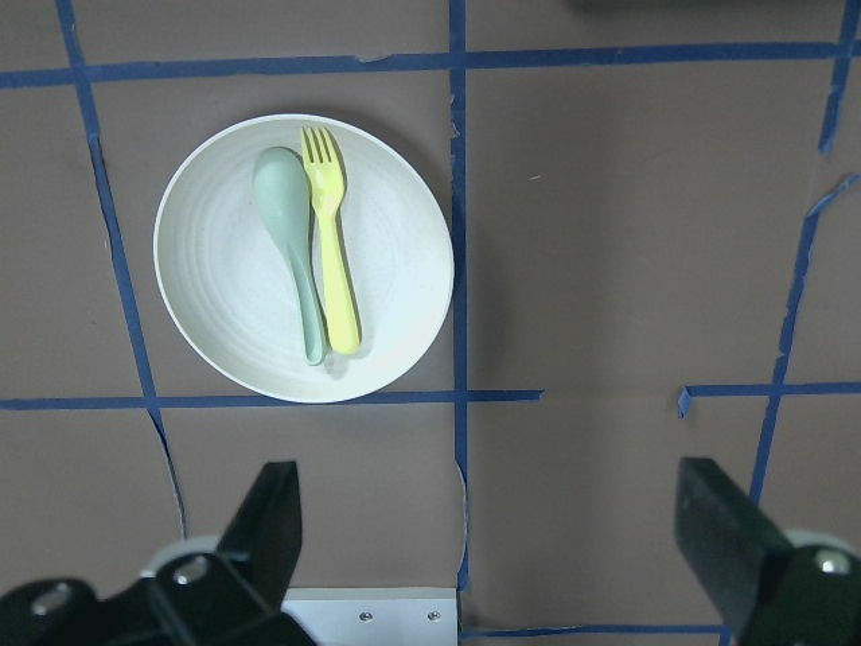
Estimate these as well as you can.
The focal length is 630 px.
Which direction, left or right, aligns the end effector with the pale-yellow fork?
Answer:
Left
Would the hand remain short of the pale-yellow fork following a 42 cm forward move along its axis? (yes/no)
Answer:
No
vertical gripper-frame offset to the pale-yellow fork?
Answer:
Up: 3.5 cm
